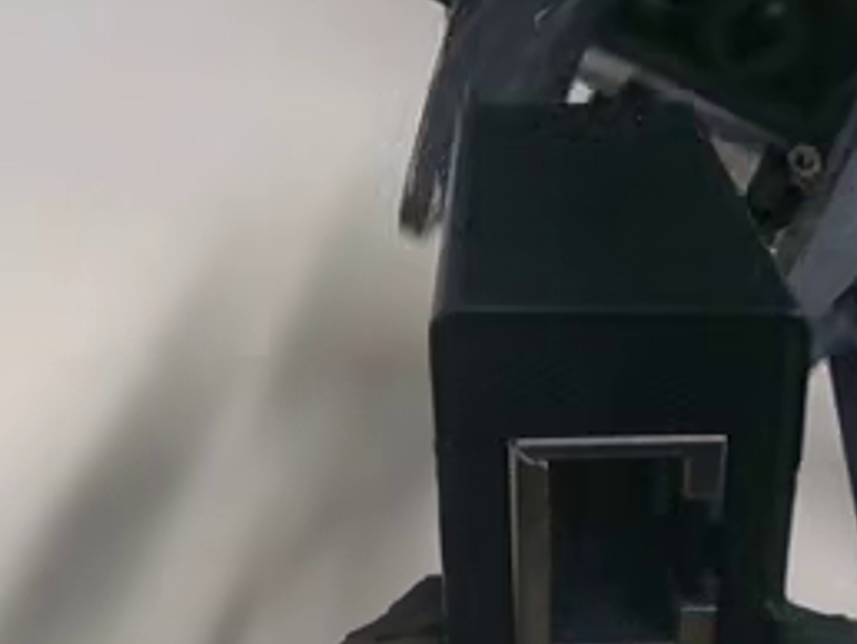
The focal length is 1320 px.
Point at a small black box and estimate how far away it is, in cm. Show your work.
Pixel: (619, 333)
Endpoints: (446, 585), (778, 585)
Span in pixels = 778 - 446 = 332 px
True span ≈ 2.0 cm
Distance = focal length * true span / span in pixels = 1320 * 2.0 / 332 = 8.0 cm
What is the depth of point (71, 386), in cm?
27.0
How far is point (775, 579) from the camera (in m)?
0.08
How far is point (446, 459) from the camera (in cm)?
7.8
